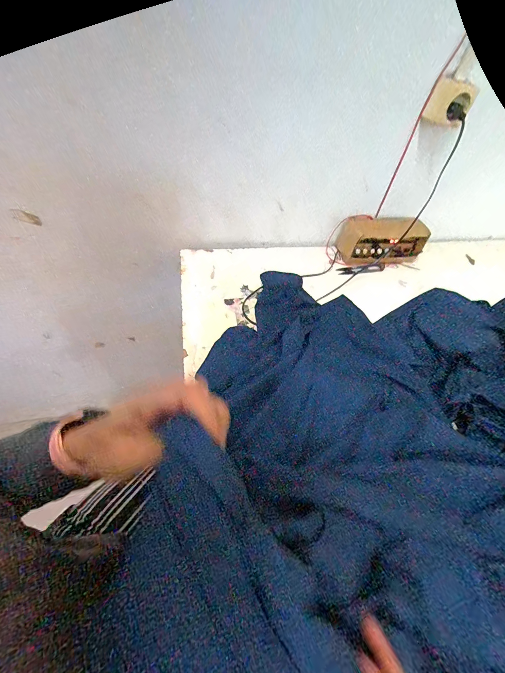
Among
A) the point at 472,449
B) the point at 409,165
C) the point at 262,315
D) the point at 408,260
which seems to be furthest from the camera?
the point at 408,260

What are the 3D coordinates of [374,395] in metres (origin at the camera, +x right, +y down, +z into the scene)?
(0.175, 0.085, 0.418)

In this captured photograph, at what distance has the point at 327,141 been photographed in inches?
21.02

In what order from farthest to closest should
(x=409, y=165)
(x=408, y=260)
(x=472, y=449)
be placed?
(x=408, y=260) → (x=409, y=165) → (x=472, y=449)

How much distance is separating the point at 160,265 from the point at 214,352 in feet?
1.154

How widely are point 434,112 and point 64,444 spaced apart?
0.731 meters

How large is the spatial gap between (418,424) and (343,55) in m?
0.543

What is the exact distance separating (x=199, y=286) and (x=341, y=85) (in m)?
0.411

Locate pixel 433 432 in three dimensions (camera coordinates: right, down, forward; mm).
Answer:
(240, 127, 384)

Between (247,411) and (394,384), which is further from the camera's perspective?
(394,384)

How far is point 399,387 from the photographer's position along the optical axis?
425mm

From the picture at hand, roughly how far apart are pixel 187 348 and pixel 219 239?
0.296 m

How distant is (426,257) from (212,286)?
1.672 ft

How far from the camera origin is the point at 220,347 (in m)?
0.463

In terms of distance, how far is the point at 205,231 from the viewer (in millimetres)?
634

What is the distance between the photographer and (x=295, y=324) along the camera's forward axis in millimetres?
498

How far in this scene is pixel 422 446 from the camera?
37.5 centimetres

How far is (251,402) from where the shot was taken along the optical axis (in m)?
0.398

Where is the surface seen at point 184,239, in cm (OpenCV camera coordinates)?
(-15.0, -21.3, 64.1)

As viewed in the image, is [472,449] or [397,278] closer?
[472,449]

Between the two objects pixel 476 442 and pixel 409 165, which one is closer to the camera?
pixel 476 442

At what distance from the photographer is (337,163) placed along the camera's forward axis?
57.8 cm

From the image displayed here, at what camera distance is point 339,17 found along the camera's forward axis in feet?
1.253
